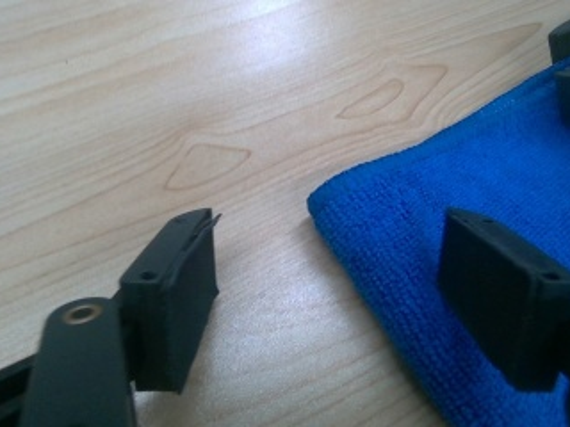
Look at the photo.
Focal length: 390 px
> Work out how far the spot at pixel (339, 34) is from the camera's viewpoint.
17.0 centimeters
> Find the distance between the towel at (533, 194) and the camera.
12.5 centimeters
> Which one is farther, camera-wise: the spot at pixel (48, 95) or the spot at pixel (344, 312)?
the spot at pixel (48, 95)
